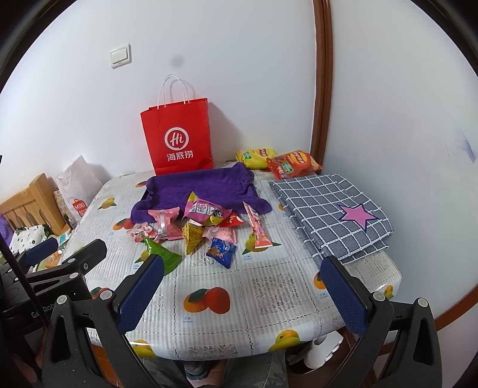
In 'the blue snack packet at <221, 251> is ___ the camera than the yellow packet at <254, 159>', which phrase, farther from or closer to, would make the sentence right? Closer to.
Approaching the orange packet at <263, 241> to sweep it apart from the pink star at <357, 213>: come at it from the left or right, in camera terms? Right.
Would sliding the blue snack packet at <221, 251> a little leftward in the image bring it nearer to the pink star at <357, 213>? No.
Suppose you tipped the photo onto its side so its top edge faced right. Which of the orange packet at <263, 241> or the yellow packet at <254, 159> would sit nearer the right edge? The yellow packet.
